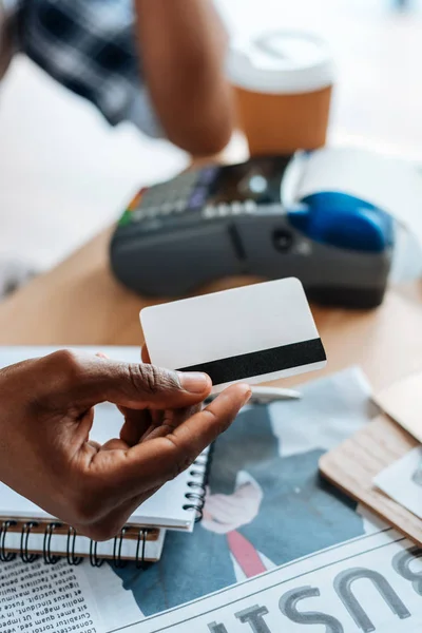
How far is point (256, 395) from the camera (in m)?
0.627
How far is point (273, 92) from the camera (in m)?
0.800
